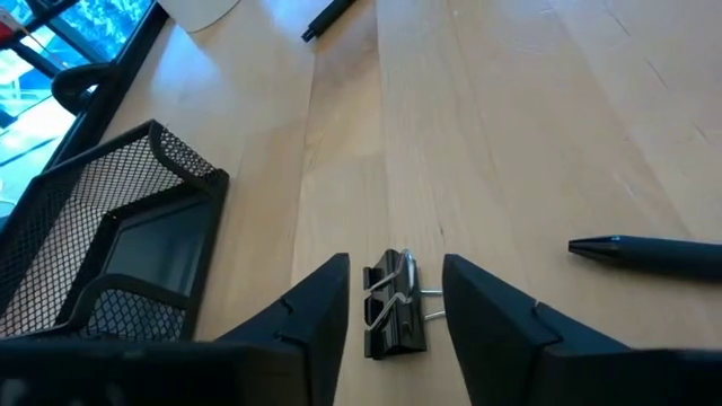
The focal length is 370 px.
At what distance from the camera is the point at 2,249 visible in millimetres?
227

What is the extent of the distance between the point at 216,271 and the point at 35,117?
456.7cm

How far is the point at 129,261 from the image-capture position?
21.7 cm

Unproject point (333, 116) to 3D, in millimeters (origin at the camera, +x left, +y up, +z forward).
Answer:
(18, 52, 210)

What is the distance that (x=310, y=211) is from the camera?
0.584 feet

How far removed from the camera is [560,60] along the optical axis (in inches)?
6.35

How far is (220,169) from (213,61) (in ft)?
0.540

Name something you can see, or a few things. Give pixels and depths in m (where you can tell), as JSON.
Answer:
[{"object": "small black binder clip", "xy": [394, 307], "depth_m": 0.122}, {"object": "mesh organizer", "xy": [119, 250]}]

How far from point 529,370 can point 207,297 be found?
157 mm

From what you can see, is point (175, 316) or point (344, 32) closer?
point (175, 316)

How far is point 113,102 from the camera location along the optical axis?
37.3 cm

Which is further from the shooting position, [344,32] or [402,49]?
[344,32]

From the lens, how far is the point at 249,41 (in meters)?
0.320

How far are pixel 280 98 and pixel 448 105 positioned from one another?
0.122 m

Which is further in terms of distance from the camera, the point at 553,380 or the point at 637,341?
the point at 637,341

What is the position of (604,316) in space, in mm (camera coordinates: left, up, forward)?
(-69, -32, 105)

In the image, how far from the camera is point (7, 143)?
10.784ft

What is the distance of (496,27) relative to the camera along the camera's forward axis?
19.1 centimetres
